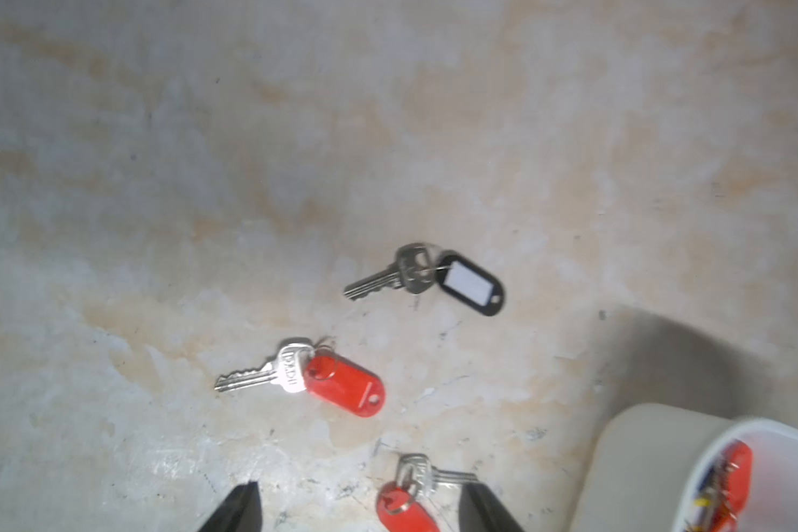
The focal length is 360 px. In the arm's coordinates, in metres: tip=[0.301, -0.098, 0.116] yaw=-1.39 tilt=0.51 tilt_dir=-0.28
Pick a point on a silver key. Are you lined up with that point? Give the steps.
Silver key: pixel (284, 370)
Where the gripper would land: (326, 393)
Offset right in the picture ≈ -0.022 m
Offset up in the picture ≈ 0.012 m
Picture right, in the arm's axes = (cos(yaw), sin(yaw)) = (cos(-1.39), sin(-1.39)) = (0.180, -0.984)
Picture up, in the arm's axes = (-sin(yaw), cos(yaw)) = (0.984, 0.180)
Move = offset right × picture right + offset up × picture up = -0.022 × (0.180, -0.984) + 0.012 × (0.984, 0.180) = (0.008, 0.024) m
Target = tip + move = (0.301, -0.098) + (0.008, 0.024) = (0.309, -0.074) m
Distance to move = √(0.008² + 0.024²) = 0.025 m
Lined up (within 0.02 m)? 0.025 ≥ 0.02, so no
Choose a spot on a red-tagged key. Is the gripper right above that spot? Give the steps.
Red-tagged key: pixel (403, 514)
Where the gripper would land: (326, 393)
Offset right in the picture ≈ 0.043 m
Offset up in the picture ≈ -0.068 m
Picture right, in the arm's axes = (cos(yaw), sin(yaw)) = (cos(-1.39), sin(-1.39)) = (0.180, -0.984)
Picture up, in the arm's axes = (-sin(yaw), cos(yaw)) = (0.984, 0.180)
Move = offset right × picture right + offset up × picture up = 0.043 × (0.180, -0.984) + (-0.068) × (0.984, 0.180) = (-0.059, -0.055) m
Target = tip + move = (0.301, -0.098) + (-0.059, -0.055) = (0.242, -0.153) m
Distance to move = √((-0.059)² + (-0.055)²) = 0.081 m
Lined up (within 0.02 m)? 0.081 ≥ 0.02, so no
